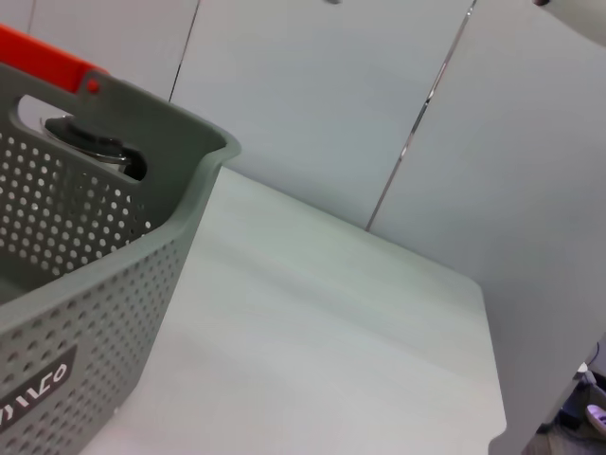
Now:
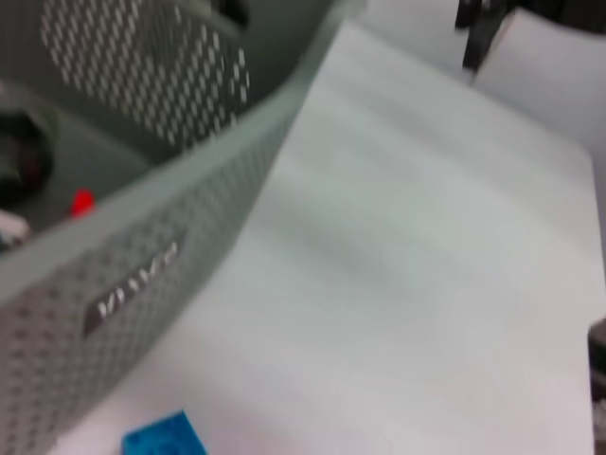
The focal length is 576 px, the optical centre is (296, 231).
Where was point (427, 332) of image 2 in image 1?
[333, 454]
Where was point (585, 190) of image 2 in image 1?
[478, 315]
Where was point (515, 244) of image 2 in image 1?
[416, 366]
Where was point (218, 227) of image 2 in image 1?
[113, 355]
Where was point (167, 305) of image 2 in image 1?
[61, 435]
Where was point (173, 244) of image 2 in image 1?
[63, 365]
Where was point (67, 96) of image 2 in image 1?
out of view
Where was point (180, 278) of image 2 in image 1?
[74, 405]
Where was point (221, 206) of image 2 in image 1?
[114, 332]
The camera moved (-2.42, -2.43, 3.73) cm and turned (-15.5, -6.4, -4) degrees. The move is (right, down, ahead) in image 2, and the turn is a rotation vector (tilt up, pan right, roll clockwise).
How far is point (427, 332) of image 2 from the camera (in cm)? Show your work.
In image 1: (333, 454)
Lens distortion: small
Without the rotation = (333, 454) rotated by (15.5, 6.4, 4) degrees = (385, 294)
Disparity in x = 385 - 427 = -42 px
Pixels from centre = 385 - 296 = 89 px
Depth = (focal length * move right - pixels from centre * move ahead) / disparity = (576 * (-2.42) - 89 * 3.73) / (-42) = (-1393.92 - 331.97) / (-42) = -1725.89 / (-42) = 41.1 cm
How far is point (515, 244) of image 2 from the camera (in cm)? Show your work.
In image 1: (416, 366)
Lens distortion: small
Without the rotation = (416, 366) rotated by (15.5, 6.4, 4) degrees = (477, 220)
Disparity in x = 477 - 515 = -38 px
Pixels from centre = 477 - 296 = 181 px
Depth = (focal length * move right - pixels from centre * move ahead) / disparity = (576 * (-2.42) - 181 * 3.73) / (-38) = (-1393.92 - 675.13) / (-38) = -2069.05 / (-38) = 54.4 cm
